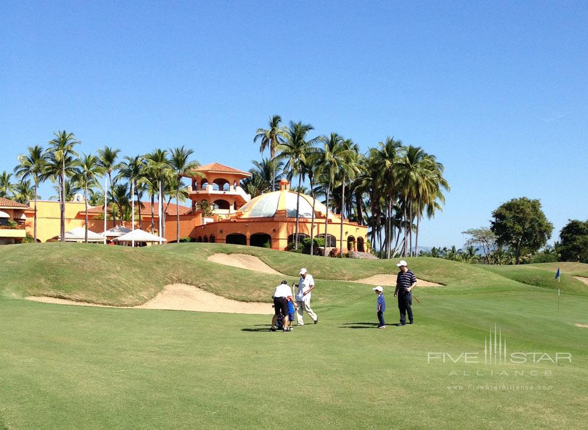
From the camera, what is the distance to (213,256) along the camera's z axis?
2031 inches

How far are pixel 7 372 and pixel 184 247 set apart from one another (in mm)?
43392

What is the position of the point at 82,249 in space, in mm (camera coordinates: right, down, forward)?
(-14170, 2280, 38406)

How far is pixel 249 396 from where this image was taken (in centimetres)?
1003

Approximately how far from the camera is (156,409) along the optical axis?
9.19m

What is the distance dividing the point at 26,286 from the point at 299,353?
72.1ft

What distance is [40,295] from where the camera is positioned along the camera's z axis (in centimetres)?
3050

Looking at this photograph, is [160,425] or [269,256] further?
[269,256]

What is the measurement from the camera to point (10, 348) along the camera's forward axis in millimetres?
13492

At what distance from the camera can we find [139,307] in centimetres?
3147

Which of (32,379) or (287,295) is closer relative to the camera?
(32,379)

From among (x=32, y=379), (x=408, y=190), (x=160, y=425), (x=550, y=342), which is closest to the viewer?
(x=160, y=425)

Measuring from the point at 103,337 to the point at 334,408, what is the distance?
379 inches

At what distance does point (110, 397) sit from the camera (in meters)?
9.70

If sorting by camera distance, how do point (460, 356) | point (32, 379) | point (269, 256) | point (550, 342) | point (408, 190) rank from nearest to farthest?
point (32, 379), point (460, 356), point (550, 342), point (269, 256), point (408, 190)

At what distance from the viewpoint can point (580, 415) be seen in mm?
9062

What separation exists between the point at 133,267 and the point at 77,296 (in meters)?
6.58

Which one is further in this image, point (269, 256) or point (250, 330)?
point (269, 256)

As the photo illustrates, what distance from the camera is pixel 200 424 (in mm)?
8570

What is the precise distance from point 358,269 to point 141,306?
23954 mm

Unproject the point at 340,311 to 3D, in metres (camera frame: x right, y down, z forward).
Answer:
(2.25, 4.71, 28.05)

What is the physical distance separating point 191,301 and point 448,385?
25.3 metres

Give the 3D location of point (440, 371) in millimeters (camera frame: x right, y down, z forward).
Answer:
(3068, 3284, 12062)
